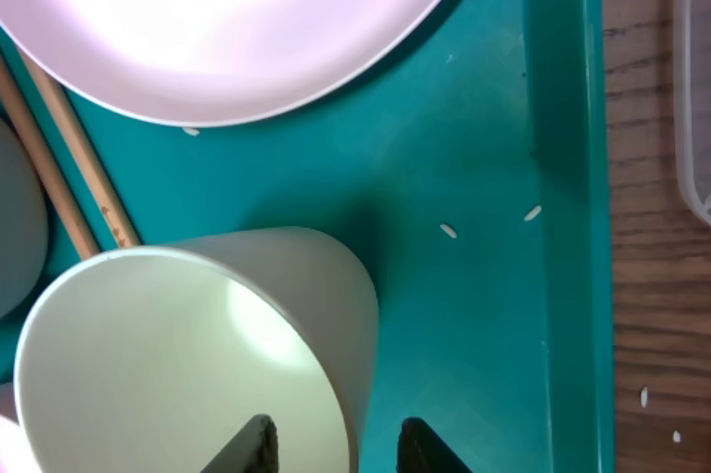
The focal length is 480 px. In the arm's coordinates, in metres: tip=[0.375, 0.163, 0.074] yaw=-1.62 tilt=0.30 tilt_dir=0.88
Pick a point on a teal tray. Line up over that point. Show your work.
Teal tray: pixel (455, 140)
Going straight down, the gripper lands at: (385, 321)
Gap right in the picture ≈ 0.019 m
Gap up in the picture ≈ 0.058 m
Picture right, in the arm's axes = (cos(yaw), sin(yaw)) = (cos(-1.62), sin(-1.62)) = (-0.049, -0.999)
Picture up, in the arm's axes = (-sin(yaw), cos(yaw)) = (0.999, -0.049)
Move = gap right * picture right + gap up * picture up = 0.019 * (-0.049, -0.999) + 0.058 * (0.999, -0.049) = (0.057, -0.022) m
New position = tip + move = (0.375, 0.163) + (0.057, -0.022) = (0.432, 0.141) m
Length of the move = sqrt(0.057^2 + (-0.022)^2) = 0.061 m
Lined up already (within 0.02 m)? 0.061 >= 0.02, so no
